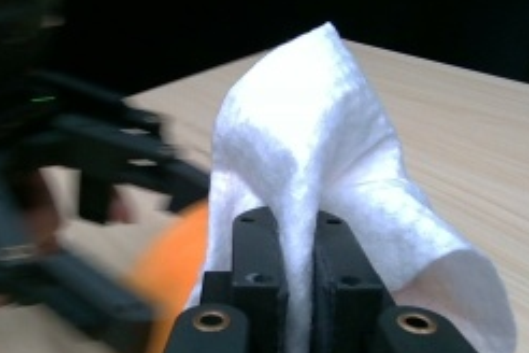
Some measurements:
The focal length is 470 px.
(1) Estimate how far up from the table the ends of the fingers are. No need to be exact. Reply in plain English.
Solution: The tips are 13 centimetres up.
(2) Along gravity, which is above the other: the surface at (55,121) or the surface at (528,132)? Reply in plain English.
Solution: The surface at (55,121) is higher.
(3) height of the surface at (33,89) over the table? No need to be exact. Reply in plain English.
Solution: Its height is 14 centimetres.
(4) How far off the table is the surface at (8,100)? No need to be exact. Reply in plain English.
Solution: It's 14 centimetres up.
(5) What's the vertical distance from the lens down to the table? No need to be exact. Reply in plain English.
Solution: The camera is at 21 centimetres.
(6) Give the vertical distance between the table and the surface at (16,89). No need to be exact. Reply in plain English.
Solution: It's 14 centimetres up.
